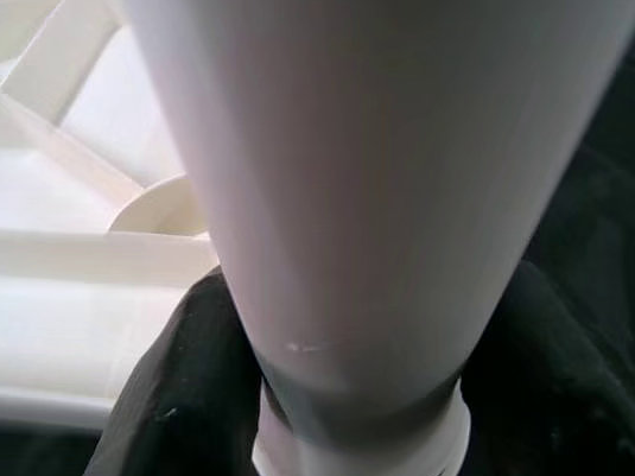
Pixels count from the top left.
I need the actual distance from the spot at pixel <472, 175> to the spot at pixel <458, 429>, not the on-screen one.
=> 0.048 m
Camera-to-spot at pixel <472, 175> range?
=> 0.052 m
Work out how far the spot at pixel <208, 319> is from the camera's viewpoint.
=> 0.065 m
The spot at pixel <296, 442> — depth?
=> 0.075 m
distance camera the spot at pixel <188, 294>
=> 0.072 m
Next: depth of the spot at pixel <458, 429> minus depth of the spot at pixel <461, 39>.
=> 0.038 m
